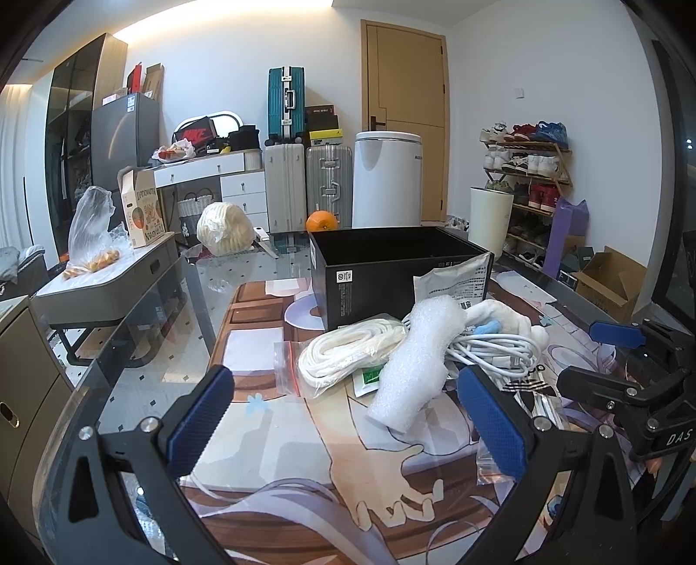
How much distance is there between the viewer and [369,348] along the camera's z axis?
0.586 feet

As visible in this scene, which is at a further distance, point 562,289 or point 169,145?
point 169,145

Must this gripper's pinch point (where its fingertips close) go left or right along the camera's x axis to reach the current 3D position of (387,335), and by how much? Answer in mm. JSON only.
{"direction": "right", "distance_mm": 30}

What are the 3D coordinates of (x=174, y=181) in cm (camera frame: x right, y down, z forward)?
(-129.6, -80.6, 159.0)

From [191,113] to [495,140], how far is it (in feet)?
8.175

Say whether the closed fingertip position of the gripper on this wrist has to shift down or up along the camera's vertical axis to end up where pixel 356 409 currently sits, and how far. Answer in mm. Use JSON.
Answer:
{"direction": "down", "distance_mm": 49}

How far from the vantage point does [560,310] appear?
0.278 metres

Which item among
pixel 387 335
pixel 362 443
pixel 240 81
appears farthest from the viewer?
pixel 240 81

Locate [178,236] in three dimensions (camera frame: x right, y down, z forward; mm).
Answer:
(-1509, -469, 2025)

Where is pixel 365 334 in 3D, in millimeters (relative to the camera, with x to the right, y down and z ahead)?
(14, 35, 201)

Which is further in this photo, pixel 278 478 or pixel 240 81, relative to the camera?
pixel 240 81

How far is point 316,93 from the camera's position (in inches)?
74.32

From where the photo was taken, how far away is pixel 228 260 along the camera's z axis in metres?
0.444

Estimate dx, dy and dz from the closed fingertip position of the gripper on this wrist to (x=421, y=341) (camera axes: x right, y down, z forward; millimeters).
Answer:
(47, -2, 30)

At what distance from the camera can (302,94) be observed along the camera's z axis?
5.153 feet

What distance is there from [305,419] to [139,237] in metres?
1.144

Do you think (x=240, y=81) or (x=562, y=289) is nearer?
(x=562, y=289)

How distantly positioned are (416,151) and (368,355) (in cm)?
41.4

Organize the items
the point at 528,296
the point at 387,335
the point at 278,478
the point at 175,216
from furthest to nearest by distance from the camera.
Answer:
the point at 175,216 > the point at 528,296 > the point at 387,335 > the point at 278,478

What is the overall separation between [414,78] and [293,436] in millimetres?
2887

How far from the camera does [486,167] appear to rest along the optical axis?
1579 millimetres

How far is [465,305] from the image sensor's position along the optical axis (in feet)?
0.795

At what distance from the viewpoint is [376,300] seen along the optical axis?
230mm

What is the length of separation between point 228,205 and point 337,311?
37.3 centimetres

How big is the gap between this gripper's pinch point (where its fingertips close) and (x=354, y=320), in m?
0.104

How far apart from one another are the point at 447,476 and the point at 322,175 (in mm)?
1972

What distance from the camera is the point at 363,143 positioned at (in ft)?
1.429
